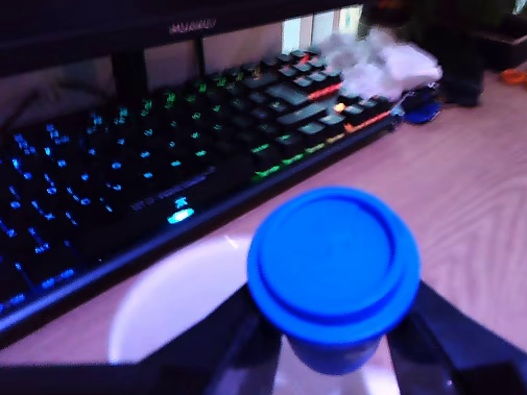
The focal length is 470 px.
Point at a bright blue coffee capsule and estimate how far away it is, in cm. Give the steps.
Position in the image: (333, 268)
Endpoints: (273, 211), (391, 329)
Apparent size = sqrt((391 - 273)^2 + (329 - 211)^2) = 167 px
True size: about 3.5 cm
Distance from the camera = focal length * true size / apparent size = 470 * 3.5 / 167 = 9.9 cm
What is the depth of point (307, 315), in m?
0.088
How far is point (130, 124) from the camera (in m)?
0.315
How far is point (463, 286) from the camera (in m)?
0.286
